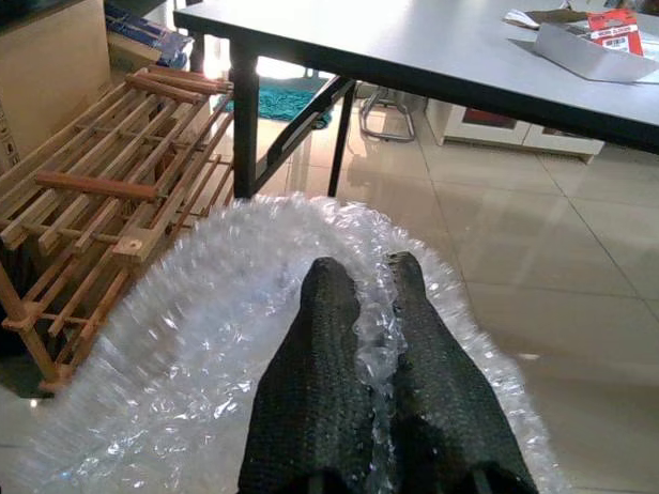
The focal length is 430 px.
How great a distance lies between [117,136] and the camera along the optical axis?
0.723 m

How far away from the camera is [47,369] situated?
0.709 meters

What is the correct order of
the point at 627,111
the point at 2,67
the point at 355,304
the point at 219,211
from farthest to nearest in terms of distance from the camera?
the point at 2,67
the point at 627,111
the point at 219,211
the point at 355,304

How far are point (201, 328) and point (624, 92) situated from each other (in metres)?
0.475

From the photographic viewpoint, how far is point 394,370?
0.066 metres

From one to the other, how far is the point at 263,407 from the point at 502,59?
19.41 inches

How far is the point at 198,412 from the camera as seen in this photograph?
0.106m

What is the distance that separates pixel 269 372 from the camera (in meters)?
0.065

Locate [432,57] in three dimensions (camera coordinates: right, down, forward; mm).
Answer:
(103, -190, 429)

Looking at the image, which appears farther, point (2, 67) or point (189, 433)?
point (2, 67)

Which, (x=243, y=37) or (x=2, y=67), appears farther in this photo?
(x=2, y=67)

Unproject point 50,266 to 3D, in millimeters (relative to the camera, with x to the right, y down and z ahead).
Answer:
(-447, 32, 687)

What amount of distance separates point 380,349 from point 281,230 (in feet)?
0.196

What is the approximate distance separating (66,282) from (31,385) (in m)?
0.235

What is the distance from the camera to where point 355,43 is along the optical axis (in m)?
0.430

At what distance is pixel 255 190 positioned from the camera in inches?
25.84

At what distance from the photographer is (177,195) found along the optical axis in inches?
24.49

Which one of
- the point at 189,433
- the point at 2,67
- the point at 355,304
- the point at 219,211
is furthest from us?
the point at 2,67

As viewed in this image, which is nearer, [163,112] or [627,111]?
[627,111]

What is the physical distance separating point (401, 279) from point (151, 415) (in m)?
0.075

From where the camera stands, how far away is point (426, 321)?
7.2 centimetres

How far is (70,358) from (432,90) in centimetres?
78.8

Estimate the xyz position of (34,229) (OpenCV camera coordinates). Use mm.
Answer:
(-367, -22, 534)
